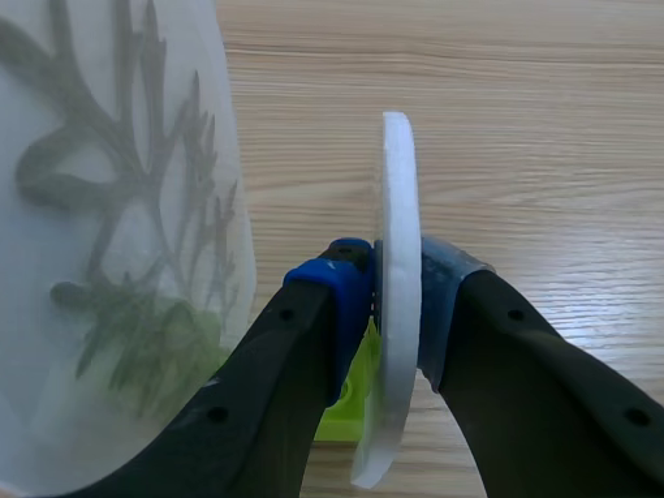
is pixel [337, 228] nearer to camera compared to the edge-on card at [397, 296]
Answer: no
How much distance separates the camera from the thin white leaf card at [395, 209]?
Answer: approximately 12 cm
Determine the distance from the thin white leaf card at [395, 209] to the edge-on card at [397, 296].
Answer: approximately 2 cm
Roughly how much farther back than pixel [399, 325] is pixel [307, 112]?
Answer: approximately 12 cm
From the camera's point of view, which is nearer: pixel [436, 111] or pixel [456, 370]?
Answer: pixel [456, 370]
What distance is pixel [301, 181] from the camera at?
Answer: approximately 21 cm
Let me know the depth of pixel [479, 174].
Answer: approximately 22 cm
